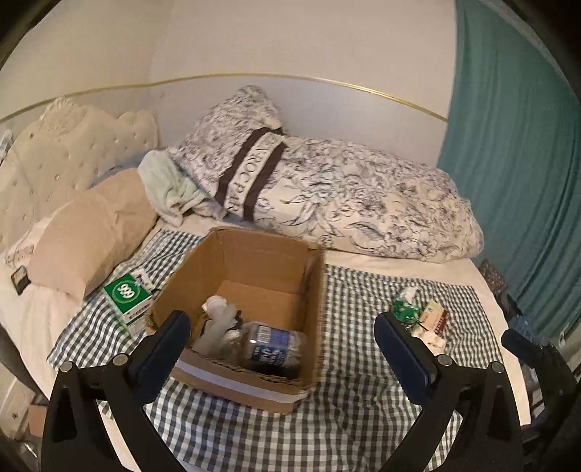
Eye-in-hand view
range delta the spot at x=169, y=286 minus the spot at x=152, y=379	9.6 inches
the spot at x=309, y=359 vs the spot at x=317, y=113 farther	The spot at x=317, y=113
range to the spot at x=454, y=161	41.7 inches
distance camera to the spot at x=334, y=170	26.8 inches
the spot at x=152, y=379 to the spot at x=309, y=359 straight line	9.3 inches
depth at the spot at x=211, y=236	16.8 inches
